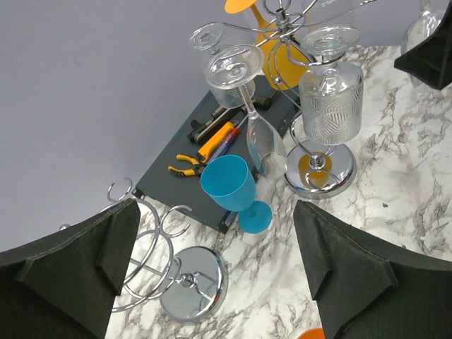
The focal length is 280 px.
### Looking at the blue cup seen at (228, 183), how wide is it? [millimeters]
It's about 103 mm across.

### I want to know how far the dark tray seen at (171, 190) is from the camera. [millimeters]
Around 664 mm.

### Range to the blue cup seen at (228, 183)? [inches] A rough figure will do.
20 in from the camera.

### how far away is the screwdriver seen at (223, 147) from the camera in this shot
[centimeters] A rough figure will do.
66 cm from the camera.

